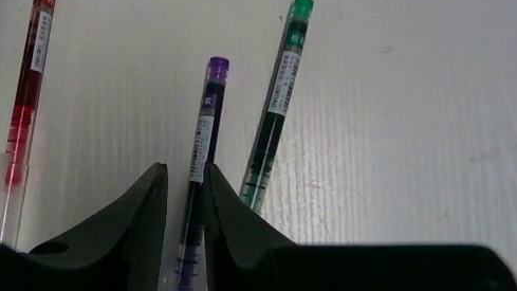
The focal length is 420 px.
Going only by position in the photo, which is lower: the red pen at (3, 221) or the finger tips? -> the red pen at (3, 221)
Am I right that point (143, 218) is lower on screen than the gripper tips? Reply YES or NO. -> YES
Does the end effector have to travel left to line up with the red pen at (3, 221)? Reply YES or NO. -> YES
